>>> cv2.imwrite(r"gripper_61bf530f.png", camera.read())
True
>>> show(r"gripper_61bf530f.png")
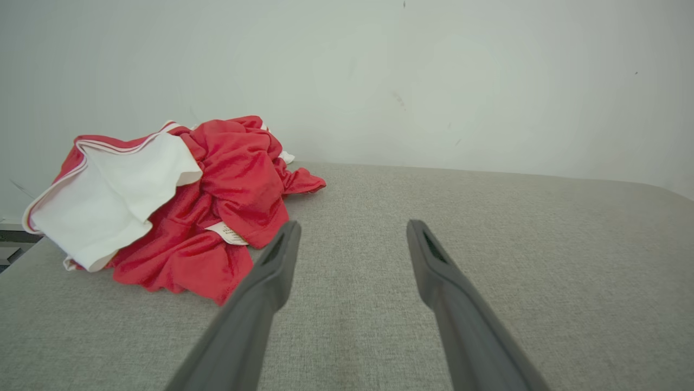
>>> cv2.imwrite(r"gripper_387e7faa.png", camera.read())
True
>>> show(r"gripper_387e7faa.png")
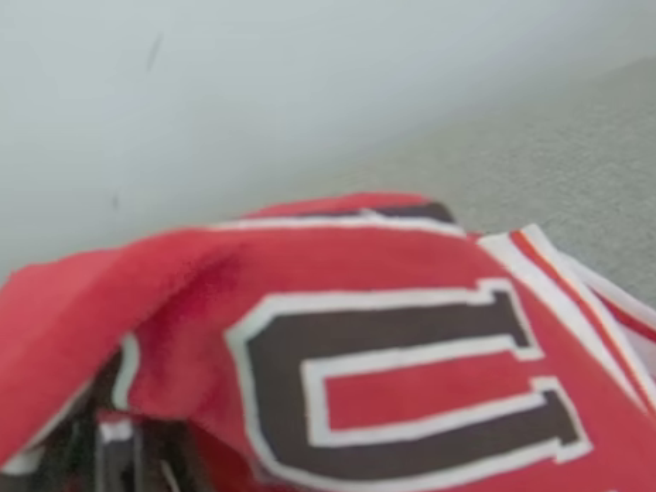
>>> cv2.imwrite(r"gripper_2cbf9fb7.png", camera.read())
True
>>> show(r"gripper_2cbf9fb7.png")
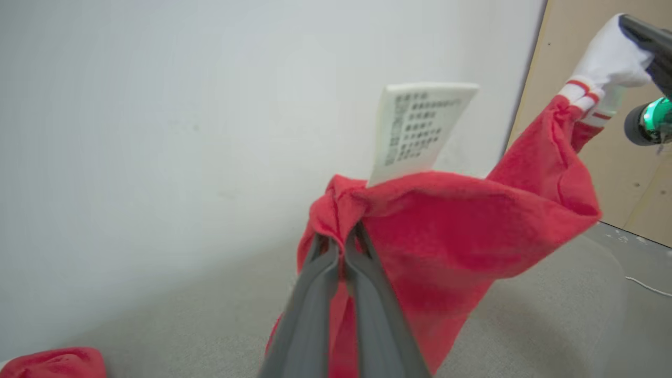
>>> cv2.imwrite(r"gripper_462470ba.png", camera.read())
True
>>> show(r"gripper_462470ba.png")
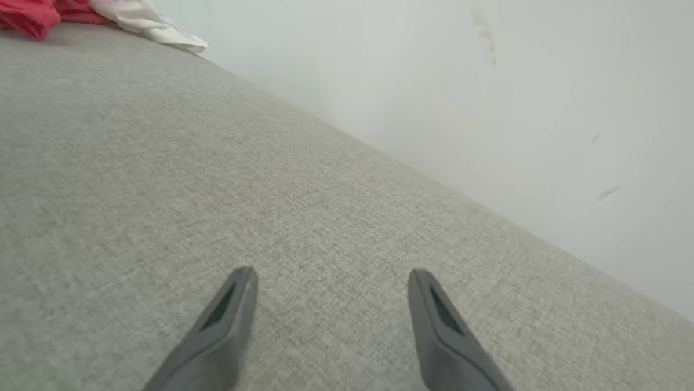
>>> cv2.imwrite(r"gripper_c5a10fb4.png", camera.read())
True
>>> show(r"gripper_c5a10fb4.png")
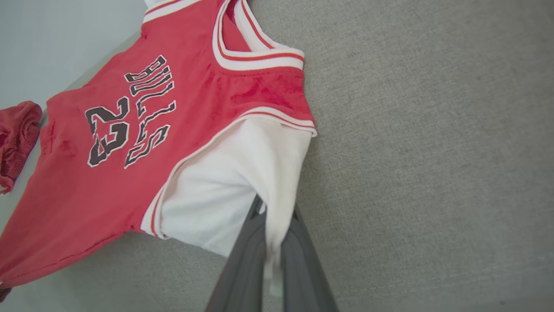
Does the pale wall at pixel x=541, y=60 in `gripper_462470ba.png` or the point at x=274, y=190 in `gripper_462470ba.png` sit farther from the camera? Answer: the pale wall at pixel x=541, y=60 in `gripper_462470ba.png`
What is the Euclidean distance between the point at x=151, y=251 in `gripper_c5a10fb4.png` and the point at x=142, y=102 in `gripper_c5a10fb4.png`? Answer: 16.5 cm
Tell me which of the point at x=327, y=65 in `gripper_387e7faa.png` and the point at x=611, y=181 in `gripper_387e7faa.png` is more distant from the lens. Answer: the point at x=327, y=65 in `gripper_387e7faa.png`
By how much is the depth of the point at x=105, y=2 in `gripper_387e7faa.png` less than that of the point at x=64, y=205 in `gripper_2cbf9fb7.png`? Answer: 9.1 cm
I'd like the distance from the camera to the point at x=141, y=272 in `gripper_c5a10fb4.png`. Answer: 21.7 cm
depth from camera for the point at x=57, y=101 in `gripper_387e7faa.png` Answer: 36.3 cm
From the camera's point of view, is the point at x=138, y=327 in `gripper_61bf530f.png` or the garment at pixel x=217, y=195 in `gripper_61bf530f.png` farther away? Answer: the garment at pixel x=217, y=195 in `gripper_61bf530f.png`
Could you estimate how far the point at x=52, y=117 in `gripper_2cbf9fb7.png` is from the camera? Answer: 39.1 cm
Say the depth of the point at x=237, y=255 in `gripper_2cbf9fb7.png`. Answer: 67.5 cm
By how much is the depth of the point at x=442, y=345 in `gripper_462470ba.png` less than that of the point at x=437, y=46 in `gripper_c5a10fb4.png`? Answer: 6.2 cm
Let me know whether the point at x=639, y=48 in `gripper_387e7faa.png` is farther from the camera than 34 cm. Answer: yes
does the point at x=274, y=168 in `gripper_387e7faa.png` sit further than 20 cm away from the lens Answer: yes
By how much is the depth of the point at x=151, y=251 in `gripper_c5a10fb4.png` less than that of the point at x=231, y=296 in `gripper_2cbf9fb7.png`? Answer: 20.3 cm
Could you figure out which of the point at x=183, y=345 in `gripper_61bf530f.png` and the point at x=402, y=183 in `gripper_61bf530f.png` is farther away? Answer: the point at x=402, y=183 in `gripper_61bf530f.png`
